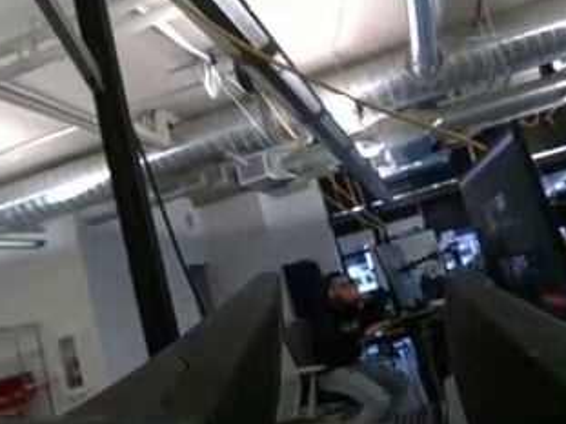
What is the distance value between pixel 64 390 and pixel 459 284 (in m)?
6.02

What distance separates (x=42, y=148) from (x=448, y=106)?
3611 mm

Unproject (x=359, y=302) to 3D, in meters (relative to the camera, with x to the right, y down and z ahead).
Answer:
(0.573, 0.673, 4.378)

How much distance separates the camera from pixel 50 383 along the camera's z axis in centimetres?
555.6

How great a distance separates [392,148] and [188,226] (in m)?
2.23

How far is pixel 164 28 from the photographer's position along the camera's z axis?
364.6cm

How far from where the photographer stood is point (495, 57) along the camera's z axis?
456.0 cm

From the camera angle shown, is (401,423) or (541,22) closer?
(401,423)

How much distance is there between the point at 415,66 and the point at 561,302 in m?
3.67

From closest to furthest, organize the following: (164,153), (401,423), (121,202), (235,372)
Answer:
(235,372) < (121,202) < (401,423) < (164,153)

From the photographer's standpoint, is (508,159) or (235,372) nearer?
(235,372)

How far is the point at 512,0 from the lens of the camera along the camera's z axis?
4337 mm

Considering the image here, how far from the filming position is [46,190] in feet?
17.06

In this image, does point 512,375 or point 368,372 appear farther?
point 368,372

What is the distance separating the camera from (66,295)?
5.71m

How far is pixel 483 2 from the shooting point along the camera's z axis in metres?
4.27

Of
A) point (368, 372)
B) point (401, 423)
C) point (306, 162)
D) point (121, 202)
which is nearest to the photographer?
point (121, 202)

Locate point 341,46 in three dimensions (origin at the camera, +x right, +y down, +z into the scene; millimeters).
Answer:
(441, -1243, 4369)

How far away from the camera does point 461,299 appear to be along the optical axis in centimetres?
9.5

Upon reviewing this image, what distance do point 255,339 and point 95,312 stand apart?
598.8 cm

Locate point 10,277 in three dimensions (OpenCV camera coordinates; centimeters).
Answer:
(-257.1, 61.5, 572.4)

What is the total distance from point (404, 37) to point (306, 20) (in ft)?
3.32

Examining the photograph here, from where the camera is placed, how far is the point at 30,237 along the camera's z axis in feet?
19.08
